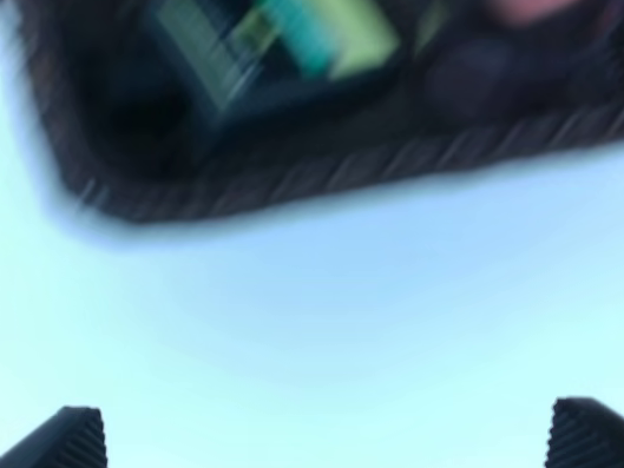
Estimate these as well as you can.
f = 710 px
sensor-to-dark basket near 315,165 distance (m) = 0.33
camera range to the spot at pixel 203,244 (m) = 0.33
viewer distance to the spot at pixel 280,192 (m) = 0.33
